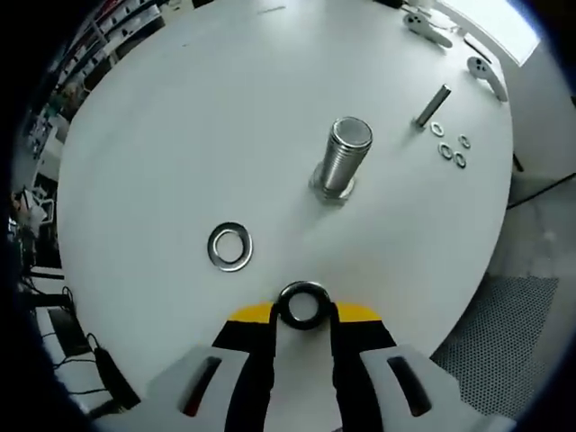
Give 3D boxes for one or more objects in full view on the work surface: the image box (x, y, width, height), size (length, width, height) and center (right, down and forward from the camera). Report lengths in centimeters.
large metal bolt: [310, 117, 63, 86], [2.4, 2.3, 6.7], [2.8, -2.5, 10.5] cm

